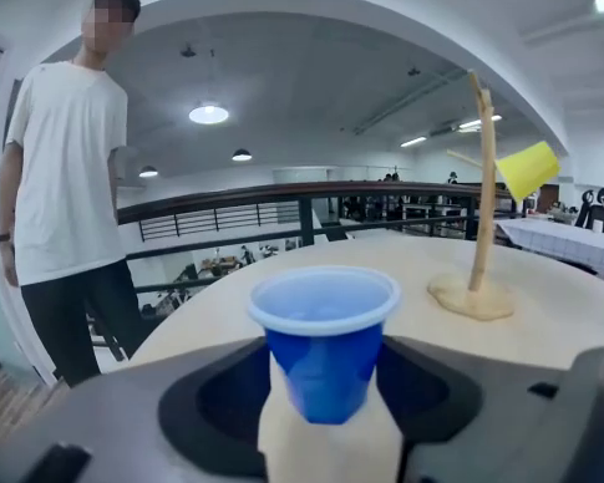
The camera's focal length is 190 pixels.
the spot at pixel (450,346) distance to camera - 16 cm
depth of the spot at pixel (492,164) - 19 cm
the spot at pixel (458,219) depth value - 110 cm
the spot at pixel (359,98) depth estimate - 381 cm
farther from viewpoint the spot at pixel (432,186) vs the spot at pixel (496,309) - the spot at pixel (432,186)
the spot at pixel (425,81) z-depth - 277 cm
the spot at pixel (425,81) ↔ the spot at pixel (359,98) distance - 159 cm
